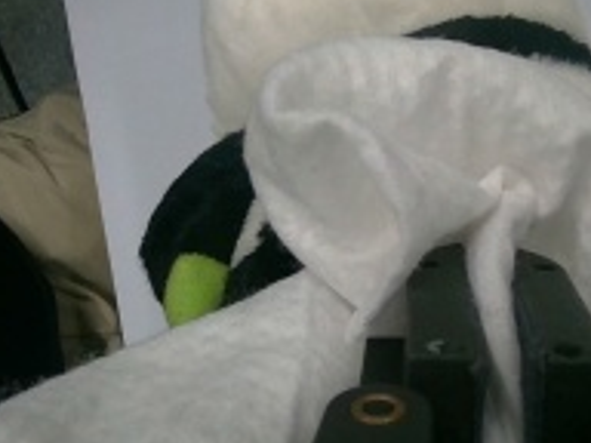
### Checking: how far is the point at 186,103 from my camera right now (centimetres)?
Close to 31 centimetres.

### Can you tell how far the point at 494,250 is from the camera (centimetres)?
The point at 494,250 sits about 11 centimetres away.

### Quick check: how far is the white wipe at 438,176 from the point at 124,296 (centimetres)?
Looks like 18 centimetres.

